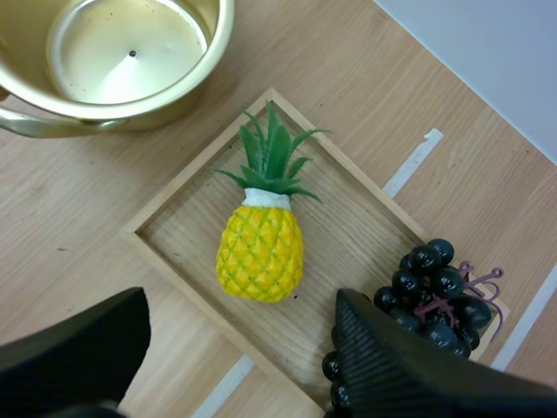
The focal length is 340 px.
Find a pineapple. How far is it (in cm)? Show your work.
Pixel: (259, 263)
Opposite edges: (256, 300), (273, 109)
Size in pixels = √((273 - 256)² + (300 - 109)²) = 192 px
Physical size ≈ 12.2 cm
Depth = focal length × physical size / size in pixels = 340 × 12.2 / 192 = 21.6 cm
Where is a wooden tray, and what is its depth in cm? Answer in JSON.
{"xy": [359, 234], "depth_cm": 27.2}
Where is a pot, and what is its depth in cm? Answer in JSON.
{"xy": [105, 64], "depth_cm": 27.2}
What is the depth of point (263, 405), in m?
0.251
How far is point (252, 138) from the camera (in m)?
0.218
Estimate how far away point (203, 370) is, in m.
0.250
